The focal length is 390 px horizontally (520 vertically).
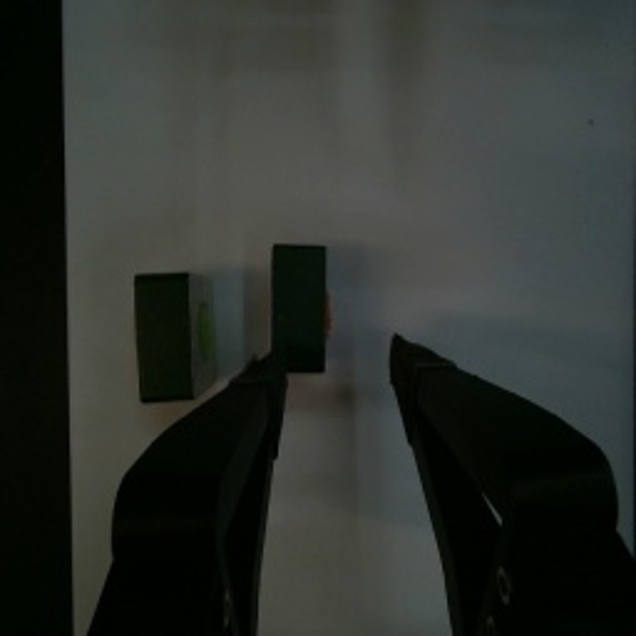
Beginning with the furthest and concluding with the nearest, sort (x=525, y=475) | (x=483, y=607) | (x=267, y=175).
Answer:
(x=267, y=175) > (x=483, y=607) > (x=525, y=475)

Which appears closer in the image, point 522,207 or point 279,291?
point 279,291

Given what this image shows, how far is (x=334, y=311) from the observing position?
181mm

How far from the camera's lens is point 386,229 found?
0.595 ft

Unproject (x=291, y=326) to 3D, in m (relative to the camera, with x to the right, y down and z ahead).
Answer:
(-0.011, 0.002, 0.147)

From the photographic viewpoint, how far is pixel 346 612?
7.22 inches

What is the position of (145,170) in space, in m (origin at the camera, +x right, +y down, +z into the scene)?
(-0.080, -0.051, 0.176)

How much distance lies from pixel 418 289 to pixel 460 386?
8.4 cm

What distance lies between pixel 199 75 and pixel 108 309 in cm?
9.1

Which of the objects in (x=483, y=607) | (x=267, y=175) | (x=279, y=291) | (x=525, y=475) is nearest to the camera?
(x=525, y=475)

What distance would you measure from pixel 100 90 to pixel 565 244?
224mm

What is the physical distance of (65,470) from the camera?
0.177m

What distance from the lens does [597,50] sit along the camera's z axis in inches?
7.24

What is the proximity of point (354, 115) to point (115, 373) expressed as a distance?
0.142m

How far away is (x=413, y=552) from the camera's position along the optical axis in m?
0.184

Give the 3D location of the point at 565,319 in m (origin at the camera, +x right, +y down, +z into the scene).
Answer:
(0.118, 0.000, 0.186)

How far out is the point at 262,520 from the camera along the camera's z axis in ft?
0.384

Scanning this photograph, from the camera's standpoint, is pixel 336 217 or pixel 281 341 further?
pixel 336 217

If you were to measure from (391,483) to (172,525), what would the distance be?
13.2 cm

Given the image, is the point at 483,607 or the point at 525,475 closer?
the point at 525,475

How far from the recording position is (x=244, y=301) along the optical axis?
0.179 meters

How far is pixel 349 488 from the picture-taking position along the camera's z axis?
0.600 ft

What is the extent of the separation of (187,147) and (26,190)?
7.4cm
